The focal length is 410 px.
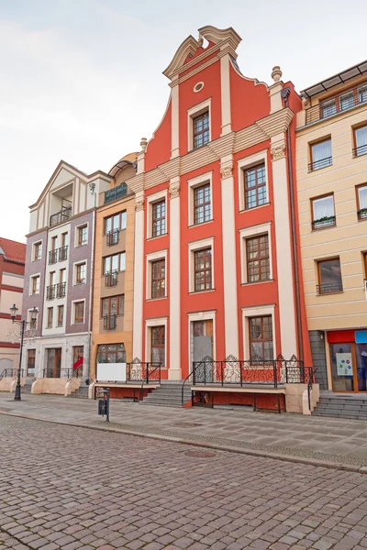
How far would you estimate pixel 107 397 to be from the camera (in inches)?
519

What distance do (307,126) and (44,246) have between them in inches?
890

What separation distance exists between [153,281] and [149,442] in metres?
14.5

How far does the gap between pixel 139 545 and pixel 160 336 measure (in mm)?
18582

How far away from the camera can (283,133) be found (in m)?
19.0

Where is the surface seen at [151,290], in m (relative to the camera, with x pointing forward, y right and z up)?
(23.77, -1.85, -0.89)

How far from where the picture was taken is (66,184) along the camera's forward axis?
31812 millimetres

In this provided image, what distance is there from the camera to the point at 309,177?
1847 centimetres

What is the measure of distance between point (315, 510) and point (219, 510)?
3.96 feet

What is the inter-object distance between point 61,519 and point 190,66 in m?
24.7

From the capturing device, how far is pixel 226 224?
2041cm

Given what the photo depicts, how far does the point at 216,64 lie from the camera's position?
74.9 feet

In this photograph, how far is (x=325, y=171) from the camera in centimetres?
1798

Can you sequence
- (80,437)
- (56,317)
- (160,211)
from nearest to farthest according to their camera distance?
(80,437)
(160,211)
(56,317)

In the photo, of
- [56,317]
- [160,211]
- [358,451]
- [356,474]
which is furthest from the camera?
[56,317]

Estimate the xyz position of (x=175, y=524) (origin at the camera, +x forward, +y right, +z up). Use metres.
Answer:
(4.57, -0.09, -2.81)

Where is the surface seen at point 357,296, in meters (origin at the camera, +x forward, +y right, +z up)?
(16.14, 6.91, -0.86)

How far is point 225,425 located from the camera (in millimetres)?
12078

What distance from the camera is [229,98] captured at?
21672mm

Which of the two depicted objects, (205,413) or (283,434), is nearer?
(283,434)

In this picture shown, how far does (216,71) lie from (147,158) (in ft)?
21.4

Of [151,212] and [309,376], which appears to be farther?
[151,212]

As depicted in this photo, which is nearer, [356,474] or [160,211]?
[356,474]
